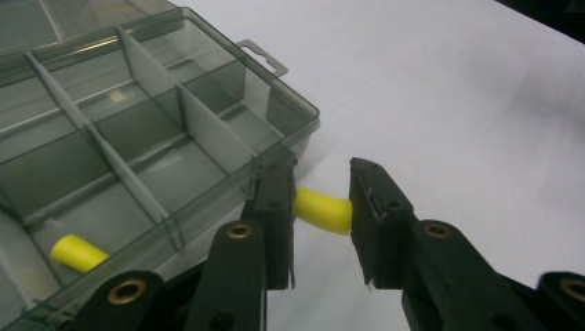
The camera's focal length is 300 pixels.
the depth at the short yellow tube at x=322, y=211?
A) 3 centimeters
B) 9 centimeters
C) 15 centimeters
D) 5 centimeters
B

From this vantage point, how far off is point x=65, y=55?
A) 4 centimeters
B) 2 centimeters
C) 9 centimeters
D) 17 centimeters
D

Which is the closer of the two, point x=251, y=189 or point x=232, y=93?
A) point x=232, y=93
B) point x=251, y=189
B

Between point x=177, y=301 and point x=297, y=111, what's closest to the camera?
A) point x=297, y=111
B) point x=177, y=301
B

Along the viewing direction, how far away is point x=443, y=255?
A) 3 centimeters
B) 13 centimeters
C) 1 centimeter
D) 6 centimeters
D

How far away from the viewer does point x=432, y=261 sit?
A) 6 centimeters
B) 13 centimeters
A

